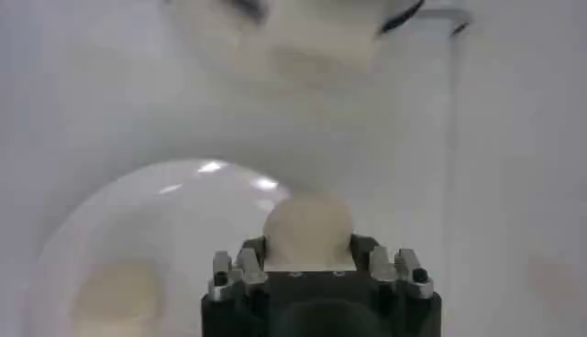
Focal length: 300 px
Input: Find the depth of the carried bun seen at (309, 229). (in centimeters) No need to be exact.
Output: 19
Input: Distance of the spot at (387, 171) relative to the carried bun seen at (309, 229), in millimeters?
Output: 228
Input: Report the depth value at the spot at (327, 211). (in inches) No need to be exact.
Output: 8
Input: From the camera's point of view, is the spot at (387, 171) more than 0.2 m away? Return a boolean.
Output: True
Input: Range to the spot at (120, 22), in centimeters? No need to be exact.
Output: 31
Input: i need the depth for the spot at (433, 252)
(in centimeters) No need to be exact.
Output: 39
